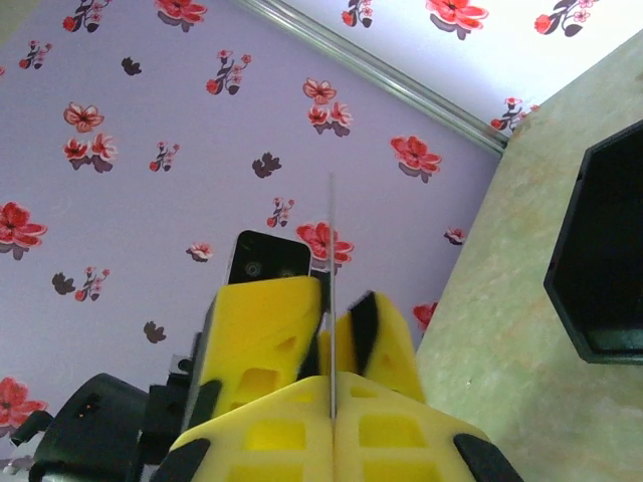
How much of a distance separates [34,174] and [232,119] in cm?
37.1

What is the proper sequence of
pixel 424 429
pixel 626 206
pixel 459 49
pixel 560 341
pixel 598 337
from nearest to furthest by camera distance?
pixel 424 429 < pixel 598 337 < pixel 626 206 < pixel 560 341 < pixel 459 49

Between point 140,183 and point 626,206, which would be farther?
point 140,183

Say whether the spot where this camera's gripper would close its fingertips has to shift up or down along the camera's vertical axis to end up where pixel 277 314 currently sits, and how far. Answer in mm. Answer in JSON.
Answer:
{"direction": "up", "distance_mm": 17}

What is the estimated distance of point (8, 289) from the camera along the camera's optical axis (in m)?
0.658

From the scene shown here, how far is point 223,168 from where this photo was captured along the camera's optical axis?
0.759 m

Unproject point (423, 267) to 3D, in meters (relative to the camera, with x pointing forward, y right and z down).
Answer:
(0.783, 0.198, 0.052)

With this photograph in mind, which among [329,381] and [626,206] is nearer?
[329,381]

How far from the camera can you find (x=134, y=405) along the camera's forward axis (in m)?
0.210

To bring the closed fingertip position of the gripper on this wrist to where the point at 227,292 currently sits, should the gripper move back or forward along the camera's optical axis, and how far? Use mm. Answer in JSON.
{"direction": "forward", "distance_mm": 24}

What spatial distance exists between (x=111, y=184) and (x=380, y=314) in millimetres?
732

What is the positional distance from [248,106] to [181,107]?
13.1 cm

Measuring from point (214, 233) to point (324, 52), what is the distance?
1.493 feet

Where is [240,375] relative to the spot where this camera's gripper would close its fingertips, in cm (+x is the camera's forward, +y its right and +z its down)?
(1.2, -2.4, -0.1)

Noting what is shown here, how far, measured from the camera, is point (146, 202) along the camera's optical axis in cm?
72.3

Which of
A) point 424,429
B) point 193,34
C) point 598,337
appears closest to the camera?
point 424,429

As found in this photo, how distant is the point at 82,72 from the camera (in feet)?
2.459

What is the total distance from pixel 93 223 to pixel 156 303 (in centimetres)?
18.5

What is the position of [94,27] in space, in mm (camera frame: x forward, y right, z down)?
(769, -456, -426)

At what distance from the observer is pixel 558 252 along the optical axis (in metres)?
0.312

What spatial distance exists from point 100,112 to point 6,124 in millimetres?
161

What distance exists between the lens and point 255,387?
106mm

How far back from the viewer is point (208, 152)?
0.760 m

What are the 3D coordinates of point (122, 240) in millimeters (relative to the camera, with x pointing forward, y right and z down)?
(703, -366, -2)

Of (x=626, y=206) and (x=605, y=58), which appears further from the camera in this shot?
(x=605, y=58)

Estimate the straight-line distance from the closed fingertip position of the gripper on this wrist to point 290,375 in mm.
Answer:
17

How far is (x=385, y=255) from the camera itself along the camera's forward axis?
0.777 m
